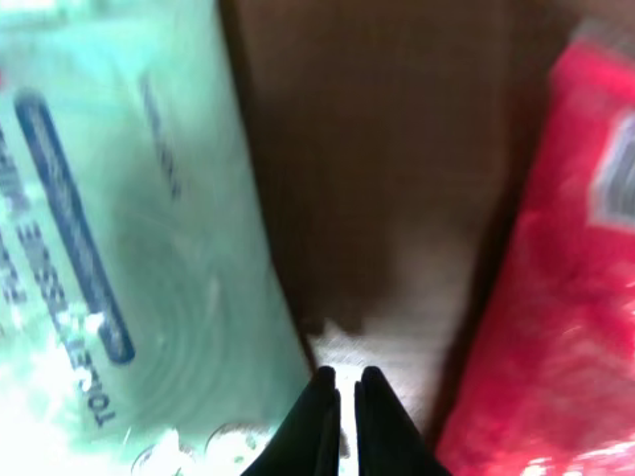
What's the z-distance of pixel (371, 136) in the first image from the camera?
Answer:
approximately 99 mm
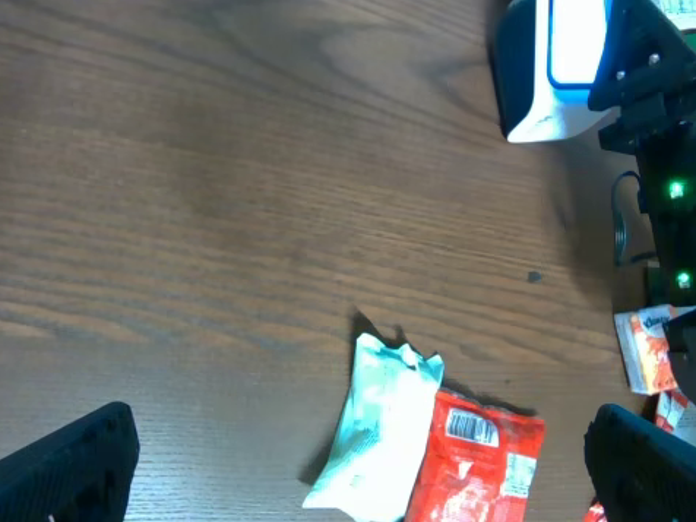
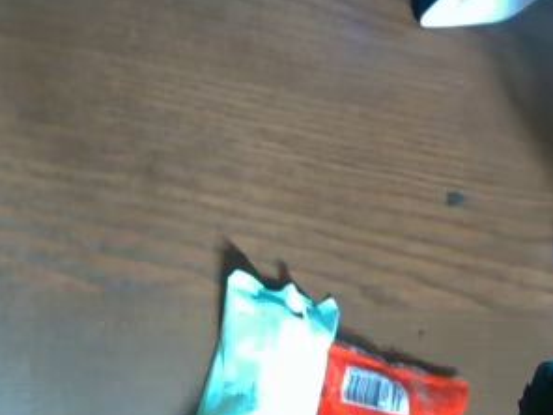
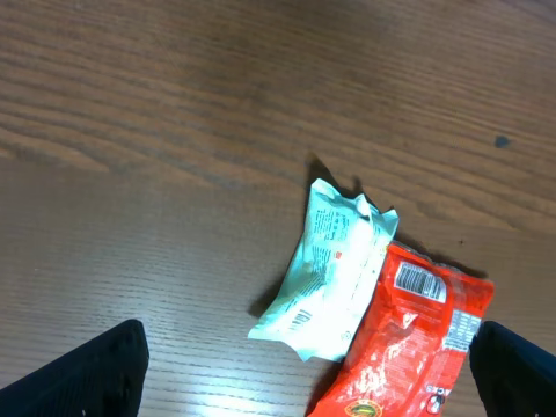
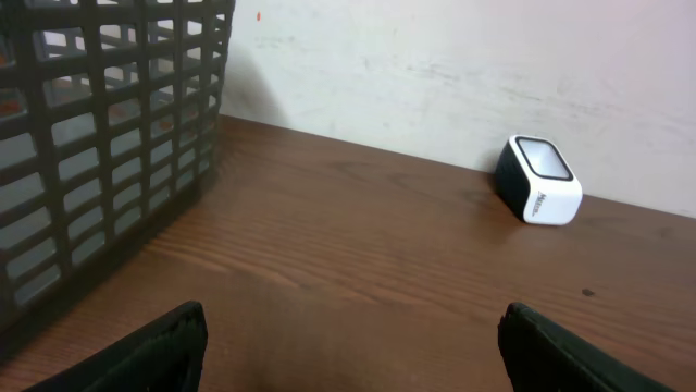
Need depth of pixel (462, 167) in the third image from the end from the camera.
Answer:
approximately 450 mm
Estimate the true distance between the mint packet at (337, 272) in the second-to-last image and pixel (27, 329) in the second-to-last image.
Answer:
approximately 222 mm
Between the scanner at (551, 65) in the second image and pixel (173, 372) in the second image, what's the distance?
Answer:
approximately 373 mm
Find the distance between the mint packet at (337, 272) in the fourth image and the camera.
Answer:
approximately 272 mm
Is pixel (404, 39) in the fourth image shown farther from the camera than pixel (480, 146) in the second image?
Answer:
no
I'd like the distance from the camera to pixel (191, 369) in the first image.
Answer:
approximately 89 mm
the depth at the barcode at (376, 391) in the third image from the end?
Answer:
approximately 378 mm
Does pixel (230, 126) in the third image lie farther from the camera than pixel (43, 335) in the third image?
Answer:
yes
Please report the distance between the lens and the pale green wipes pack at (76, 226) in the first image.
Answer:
approximately 75 mm
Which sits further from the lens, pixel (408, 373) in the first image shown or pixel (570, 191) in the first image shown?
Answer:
pixel (408, 373) in the first image shown
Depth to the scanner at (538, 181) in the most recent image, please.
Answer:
approximately 476 mm
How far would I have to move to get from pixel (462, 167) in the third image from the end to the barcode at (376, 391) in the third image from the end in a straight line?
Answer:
approximately 174 mm
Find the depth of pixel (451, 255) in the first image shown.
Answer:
approximately 105 mm
